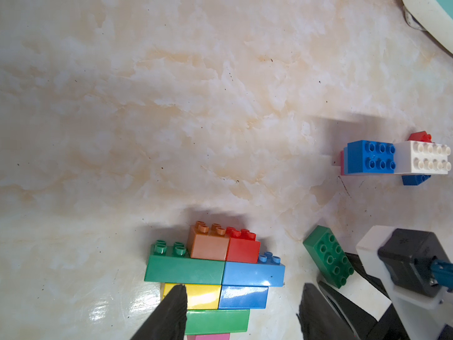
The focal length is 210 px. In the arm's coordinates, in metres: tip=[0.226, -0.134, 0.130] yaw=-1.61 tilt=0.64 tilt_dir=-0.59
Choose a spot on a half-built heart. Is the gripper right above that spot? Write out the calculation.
Half-built heart: at (231, 275)
Spot straight below the gripper: (203, 251)
Offset right in the image ≈ 0.025 m
Offset up in the image ≈ -0.021 m
Image right, in the arm's axes = (cos(yaw), sin(yaw)) = (cos(-1.61), sin(-1.61)) = (-0.039, -0.999)
Image up, in the arm's axes = (-sin(yaw), cos(yaw)) = (0.999, -0.039)
Move = offset right · image right + offset up · image up = 0.025 · (-0.039, -0.999) + (-0.021) · (0.999, -0.039) = (-0.022, -0.024) m
New position = tip + move = (0.226, -0.134) + (-0.022, -0.024) = (0.204, -0.158) m
Length of the move = √((-0.022)² + (-0.024)²) = 0.033 m
Lined up (within 0.02 m)? 0.033 ≥ 0.02, so no
